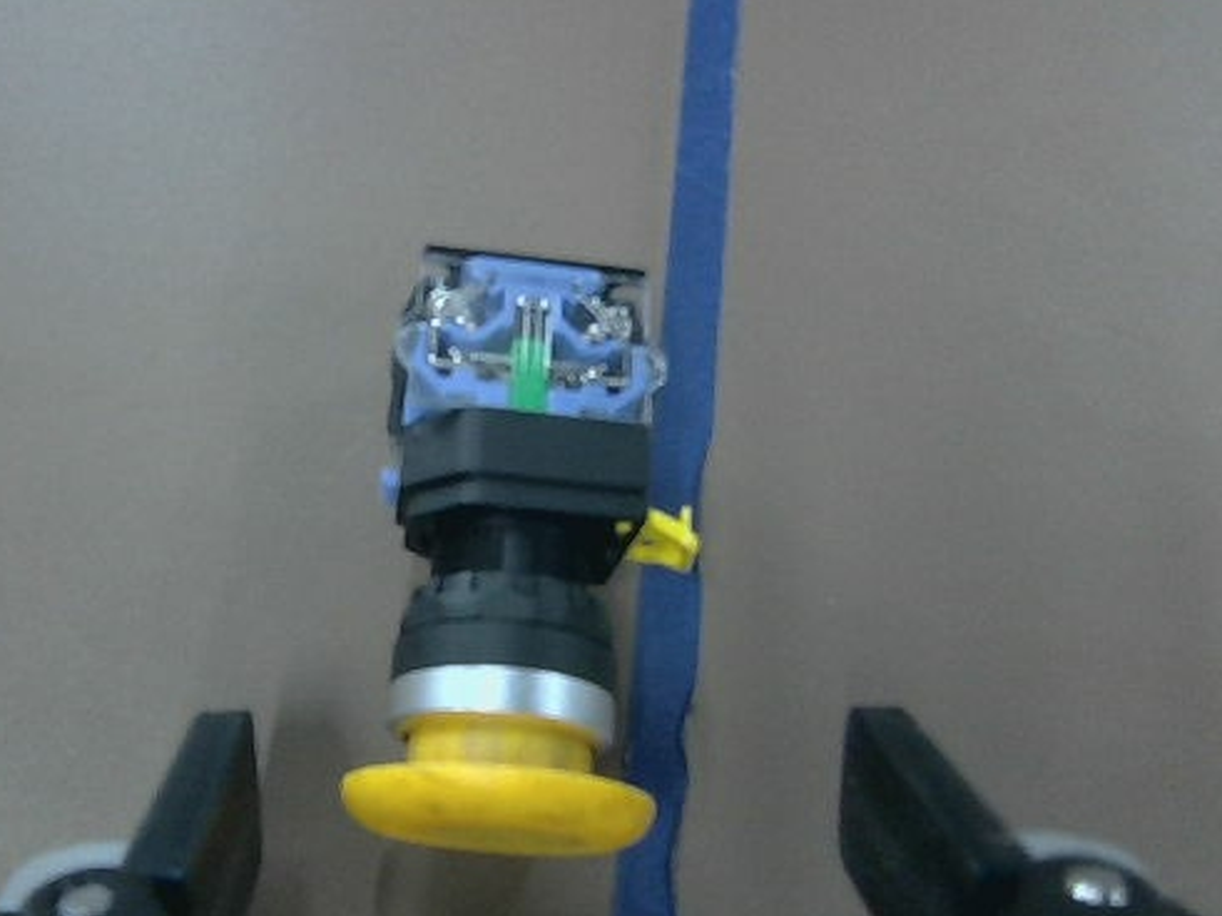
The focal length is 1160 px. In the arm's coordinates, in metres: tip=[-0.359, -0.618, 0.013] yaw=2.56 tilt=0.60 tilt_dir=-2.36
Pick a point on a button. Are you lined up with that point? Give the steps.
Button: at (521, 563)
Going straight down, the gripper lands at: (548, 763)
Error right in the image ≈ -0.006 m
Error up in the image ≈ 0.022 m
Image right, in the arm's axes = (cos(yaw), sin(yaw)) = (cos(2.56), sin(2.56)) = (-0.836, 0.549)
Image up, in the arm's axes = (-sin(yaw), cos(yaw)) = (-0.549, -0.836)
Move = error right × image right + error up × image up = -0.006 × (-0.836, 0.549) + 0.022 × (-0.549, -0.836) = (-0.007, -0.022) m
Goal = tip + move = (-0.359, -0.618) + (-0.007, -0.022) = (-0.366, -0.640) m
Distance to move = √((-0.007)² + (-0.022)²) = 0.023 m
Lined up (within 0.02 m)? 0.023 ≥ 0.02, so no
